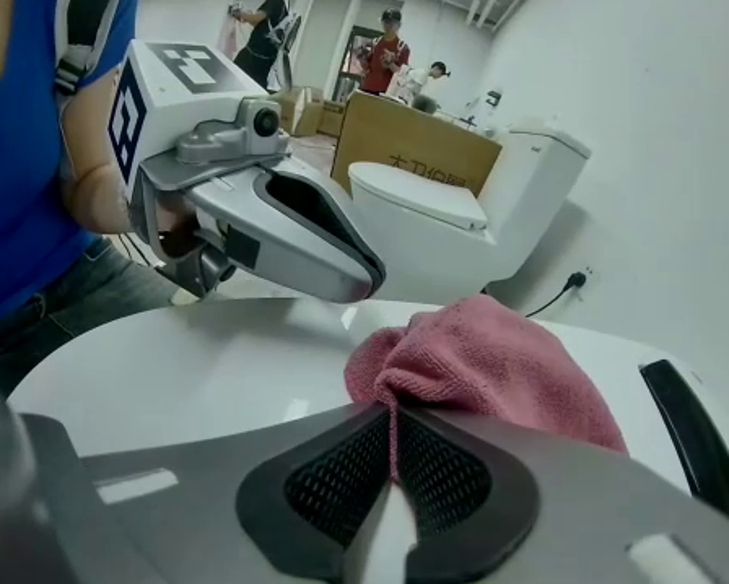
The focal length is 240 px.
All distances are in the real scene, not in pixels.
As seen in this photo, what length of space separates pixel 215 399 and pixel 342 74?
5115 mm

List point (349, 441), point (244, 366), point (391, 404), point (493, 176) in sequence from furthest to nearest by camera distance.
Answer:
1. point (493, 176)
2. point (244, 366)
3. point (391, 404)
4. point (349, 441)

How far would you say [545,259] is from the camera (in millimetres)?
644

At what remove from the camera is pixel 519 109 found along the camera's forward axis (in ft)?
3.652

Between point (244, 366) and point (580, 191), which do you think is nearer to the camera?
point (244, 366)

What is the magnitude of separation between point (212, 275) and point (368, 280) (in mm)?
113

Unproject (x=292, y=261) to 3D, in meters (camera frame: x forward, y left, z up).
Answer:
(0.114, 0.034, 0.014)

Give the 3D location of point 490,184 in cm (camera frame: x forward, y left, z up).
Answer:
(75.1, -44.2, 38.1)

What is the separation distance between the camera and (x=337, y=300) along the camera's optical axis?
4.95 inches

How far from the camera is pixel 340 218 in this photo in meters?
0.137

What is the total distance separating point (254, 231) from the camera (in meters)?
0.107

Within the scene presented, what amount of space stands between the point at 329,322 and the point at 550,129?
67.6 centimetres

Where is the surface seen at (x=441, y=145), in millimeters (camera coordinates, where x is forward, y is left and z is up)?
(844, -296, 581)

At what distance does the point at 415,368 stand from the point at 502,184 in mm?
776

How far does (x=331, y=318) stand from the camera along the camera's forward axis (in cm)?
17.1

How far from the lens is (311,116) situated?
113.48 inches

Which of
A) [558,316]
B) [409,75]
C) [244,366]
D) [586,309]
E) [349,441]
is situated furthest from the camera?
[409,75]

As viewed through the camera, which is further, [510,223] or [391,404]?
[510,223]

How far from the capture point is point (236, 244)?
113 millimetres

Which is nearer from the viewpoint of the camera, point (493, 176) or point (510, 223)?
point (510, 223)

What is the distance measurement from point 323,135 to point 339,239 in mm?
3848

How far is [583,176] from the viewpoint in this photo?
529mm

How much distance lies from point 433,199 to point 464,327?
62.8 centimetres
